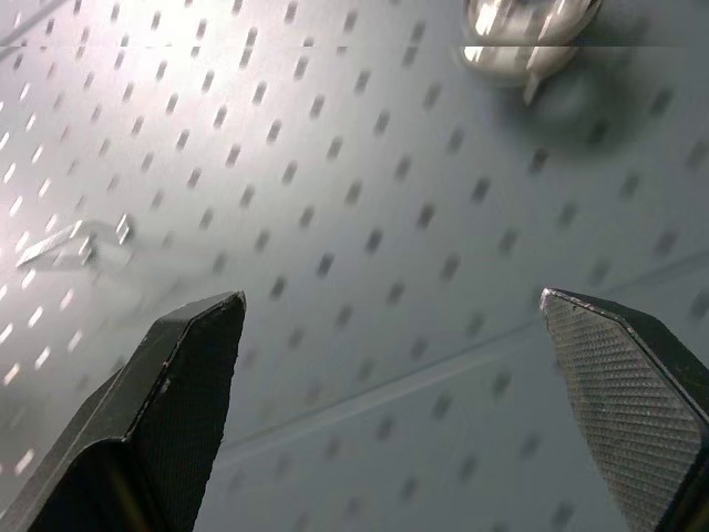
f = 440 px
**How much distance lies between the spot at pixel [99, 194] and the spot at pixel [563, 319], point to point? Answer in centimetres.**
24.1

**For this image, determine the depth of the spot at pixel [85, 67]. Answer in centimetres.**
25.5

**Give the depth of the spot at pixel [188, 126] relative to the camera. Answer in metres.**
0.231

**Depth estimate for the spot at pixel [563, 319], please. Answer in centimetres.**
9.5

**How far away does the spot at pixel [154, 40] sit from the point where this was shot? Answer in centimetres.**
24.5

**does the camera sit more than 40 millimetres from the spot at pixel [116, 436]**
yep

